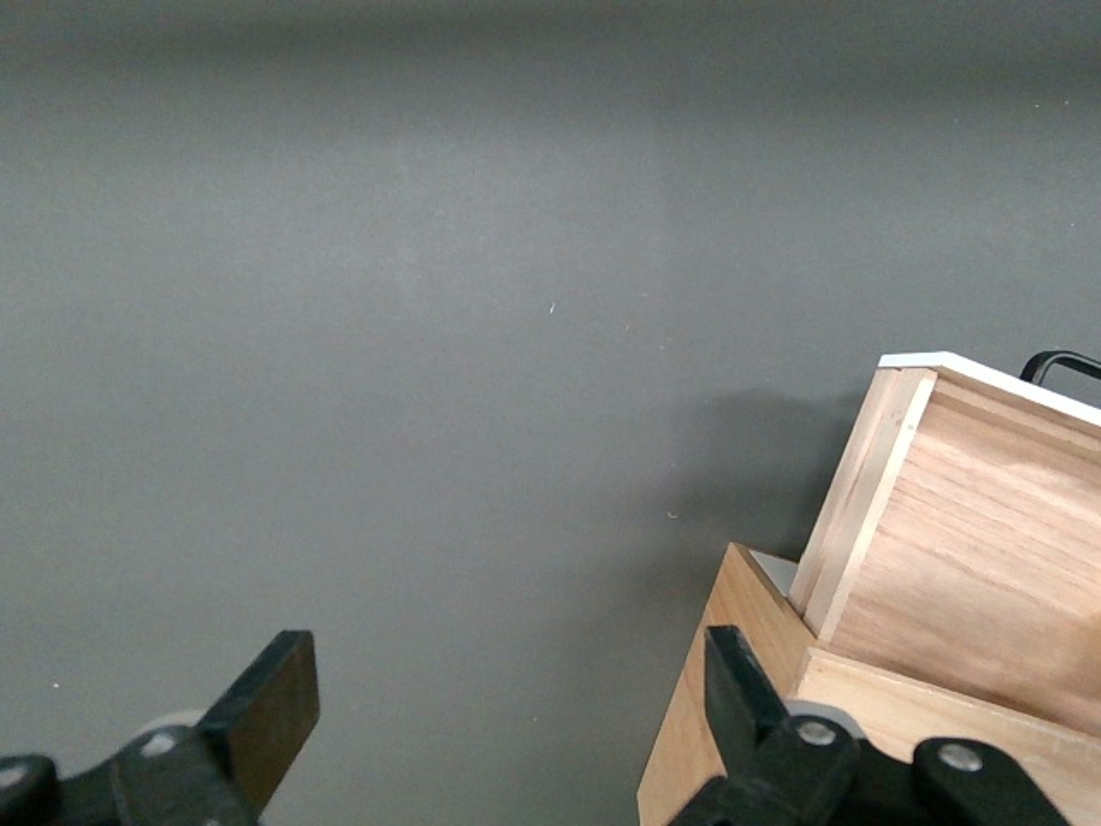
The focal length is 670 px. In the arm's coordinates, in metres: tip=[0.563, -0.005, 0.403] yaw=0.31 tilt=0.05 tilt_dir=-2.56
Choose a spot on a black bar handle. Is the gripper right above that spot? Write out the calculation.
Black bar handle: pixel (1041, 362)
Spot straight below the gripper: (567, 443)
Error right in the picture ≈ 0.298 m
Error up in the picture ≈ 0.066 m
Picture right, in the arm's axes = (cos(yaw), sin(yaw)) = (cos(0.31), sin(0.31)) = (0.952, 0.305)
Picture up, in the arm's axes = (-sin(yaw), cos(yaw)) = (-0.305, 0.952)
Move = error right × picture right + error up × picture up = 0.298 × (0.952, 0.305) + 0.066 × (-0.305, 0.952) = (0.264, 0.154) m
Target = tip + move = (0.563, -0.005) + (0.264, 0.154) = (0.827, 0.149) m
Length of the move = √(0.264² + 0.154²) = 0.306 m
Lined up (within 0.02 m)? 0.306 ≥ 0.02, so no
